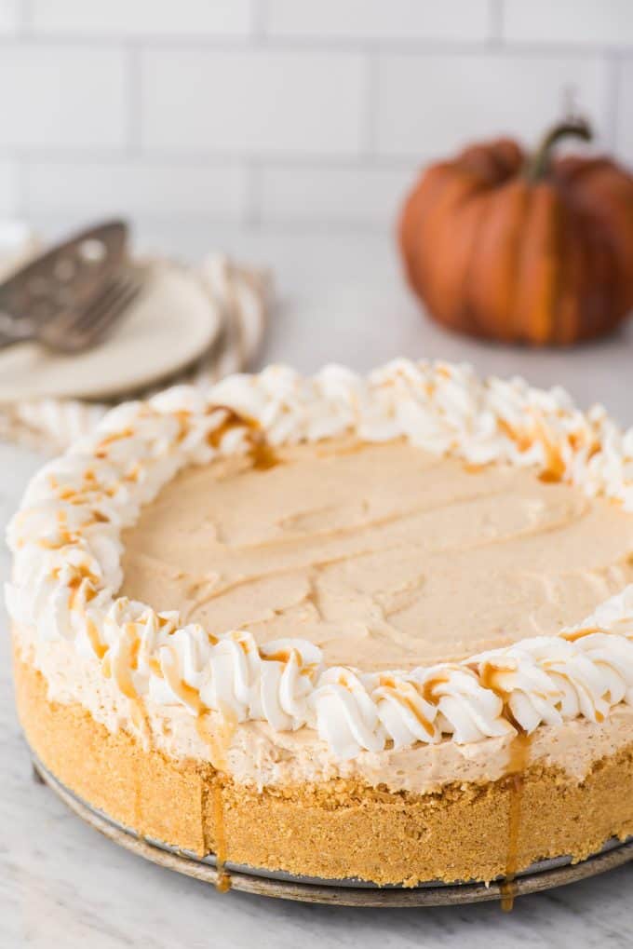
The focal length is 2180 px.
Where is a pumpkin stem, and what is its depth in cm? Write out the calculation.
Location: (548, 143)
Edge pixels: (526, 173), (584, 118)
Size in pixels = √((584 - 526)² + (173 - 118)²) = 80 px
Physical size ≈ 4.0 cm
Distance = focal length × physical size / size in pixels = 2180 × 4.0 / 80 = 109.0 cm
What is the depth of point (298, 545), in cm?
81.2
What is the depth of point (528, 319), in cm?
108.8
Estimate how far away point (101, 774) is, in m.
0.745
